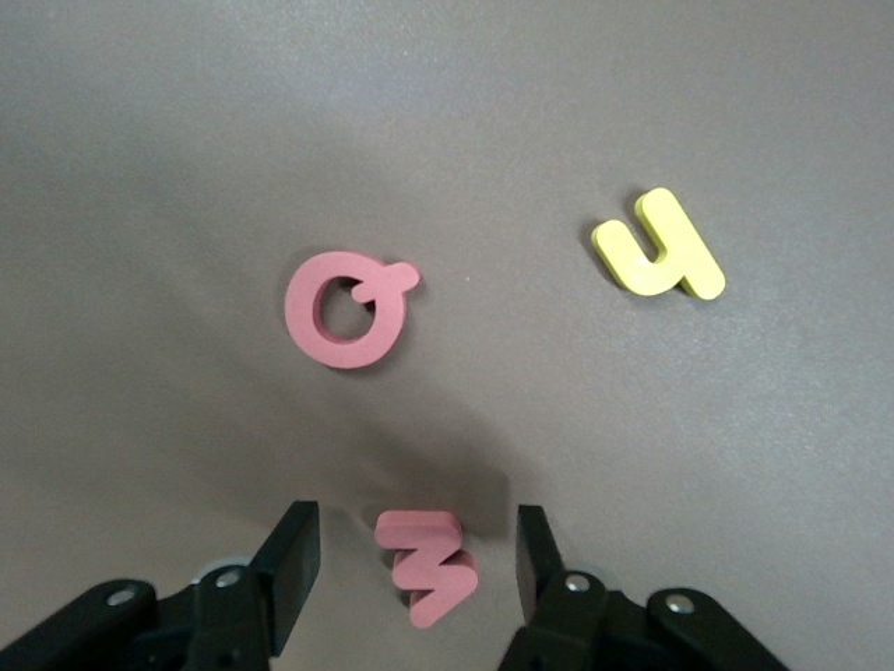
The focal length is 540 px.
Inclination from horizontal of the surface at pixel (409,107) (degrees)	0
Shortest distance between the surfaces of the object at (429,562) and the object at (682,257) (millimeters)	82
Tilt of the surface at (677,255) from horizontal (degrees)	1
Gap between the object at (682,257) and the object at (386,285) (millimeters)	47
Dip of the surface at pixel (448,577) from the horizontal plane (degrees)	2
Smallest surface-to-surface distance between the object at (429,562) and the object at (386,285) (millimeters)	45
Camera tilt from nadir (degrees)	8
